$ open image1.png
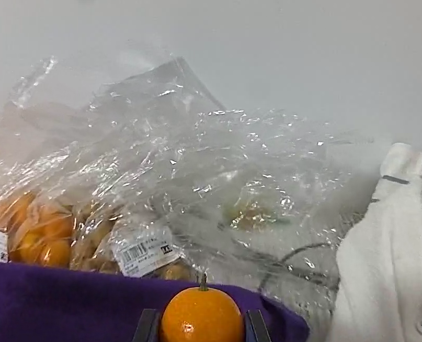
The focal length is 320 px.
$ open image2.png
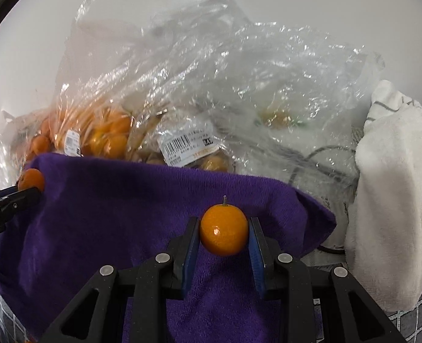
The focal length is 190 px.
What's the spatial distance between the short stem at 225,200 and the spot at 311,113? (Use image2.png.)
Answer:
I'd say 14.3 cm.
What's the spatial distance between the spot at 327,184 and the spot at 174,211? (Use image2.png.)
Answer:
It comes to 15.2 cm.
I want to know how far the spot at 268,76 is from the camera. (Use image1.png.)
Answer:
31.7 cm or so.
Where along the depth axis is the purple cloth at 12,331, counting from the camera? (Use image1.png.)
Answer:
21.9 cm from the camera.
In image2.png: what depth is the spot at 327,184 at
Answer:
The depth is 16.5 cm.
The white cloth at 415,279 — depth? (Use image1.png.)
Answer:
It's 17.4 cm away.
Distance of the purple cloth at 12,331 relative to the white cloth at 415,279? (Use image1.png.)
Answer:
They're about 32.5 cm apart.
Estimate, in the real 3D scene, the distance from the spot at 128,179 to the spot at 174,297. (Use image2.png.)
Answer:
Around 12.4 cm.
